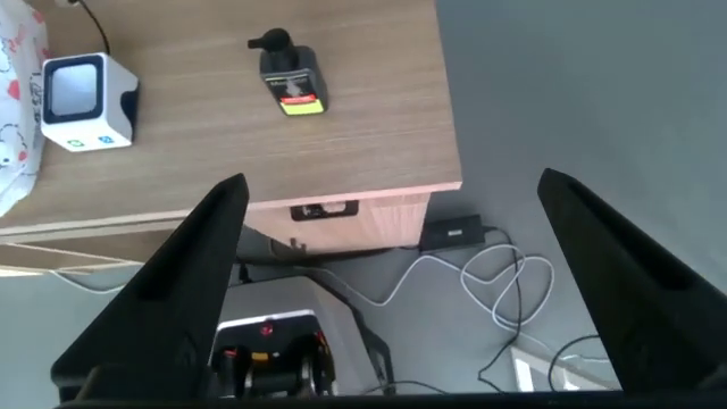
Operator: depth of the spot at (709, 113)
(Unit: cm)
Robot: 119.3 centimetres
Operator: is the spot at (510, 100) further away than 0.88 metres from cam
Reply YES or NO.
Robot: YES
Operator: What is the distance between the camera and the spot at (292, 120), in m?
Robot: 0.505 metres
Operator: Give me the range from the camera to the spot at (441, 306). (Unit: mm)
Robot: 1131 millimetres
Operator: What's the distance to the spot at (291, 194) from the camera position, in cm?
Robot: 47.9 centimetres
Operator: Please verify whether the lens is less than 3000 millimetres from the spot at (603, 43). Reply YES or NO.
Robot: YES
